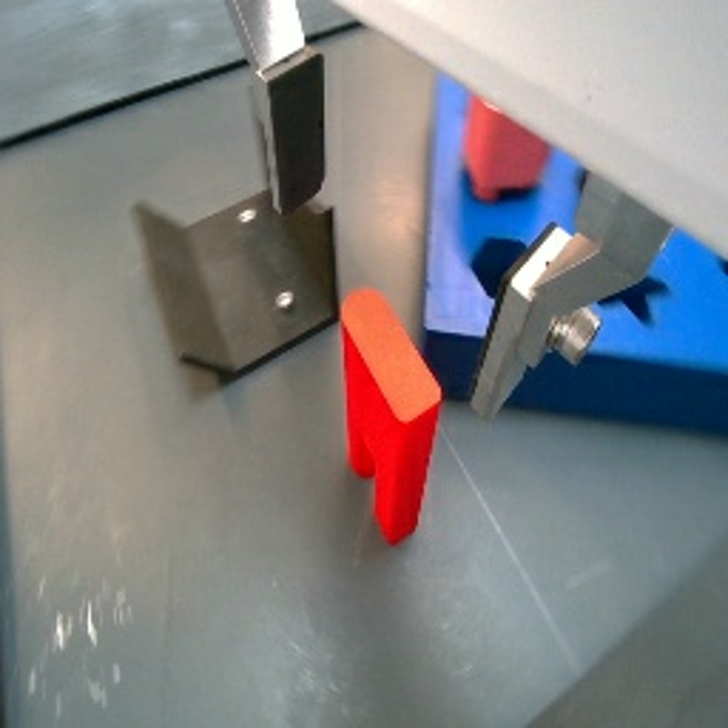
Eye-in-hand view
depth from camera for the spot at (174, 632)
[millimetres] 225
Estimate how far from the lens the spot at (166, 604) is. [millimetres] 231
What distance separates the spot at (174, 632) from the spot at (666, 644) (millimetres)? 236
